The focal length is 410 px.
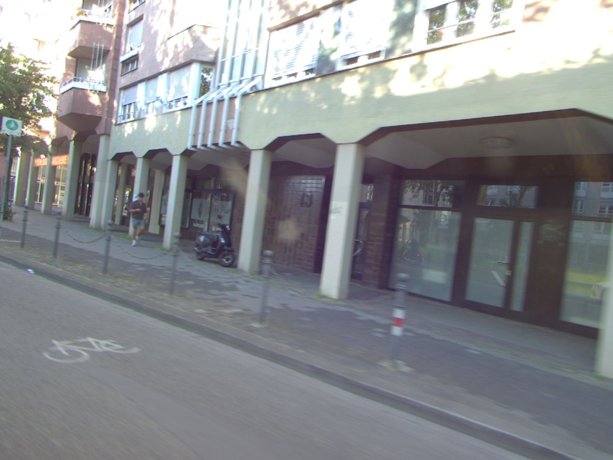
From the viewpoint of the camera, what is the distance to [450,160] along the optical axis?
959 centimetres

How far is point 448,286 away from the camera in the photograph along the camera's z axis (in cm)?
943

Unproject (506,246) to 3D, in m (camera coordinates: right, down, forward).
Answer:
(4.32, 0.35, 8.48)

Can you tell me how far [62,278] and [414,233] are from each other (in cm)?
763

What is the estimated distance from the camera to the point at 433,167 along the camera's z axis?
9906 mm

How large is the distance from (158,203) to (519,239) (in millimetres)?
17400

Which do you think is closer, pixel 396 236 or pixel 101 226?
pixel 396 236

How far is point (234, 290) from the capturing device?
26.8 feet

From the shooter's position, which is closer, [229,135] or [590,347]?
[590,347]

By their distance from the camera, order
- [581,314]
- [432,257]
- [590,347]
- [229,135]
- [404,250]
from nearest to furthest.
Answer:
[590,347]
[581,314]
[432,257]
[404,250]
[229,135]

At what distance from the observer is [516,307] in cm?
825

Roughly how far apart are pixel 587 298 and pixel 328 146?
6.51 metres

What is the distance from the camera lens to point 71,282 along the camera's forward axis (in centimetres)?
753

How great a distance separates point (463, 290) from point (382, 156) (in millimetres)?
3480

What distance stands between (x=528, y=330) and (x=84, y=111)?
19.9 m

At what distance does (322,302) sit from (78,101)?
55.6 ft

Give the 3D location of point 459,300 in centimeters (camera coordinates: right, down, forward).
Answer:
(354, 156, 911)

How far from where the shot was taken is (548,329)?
7515 mm

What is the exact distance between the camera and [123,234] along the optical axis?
18477mm

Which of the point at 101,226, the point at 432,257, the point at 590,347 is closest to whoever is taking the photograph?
the point at 590,347

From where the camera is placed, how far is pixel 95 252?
11491mm

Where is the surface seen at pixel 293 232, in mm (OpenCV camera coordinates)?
(-373, 72, 13140)

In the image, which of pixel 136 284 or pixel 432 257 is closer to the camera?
pixel 136 284
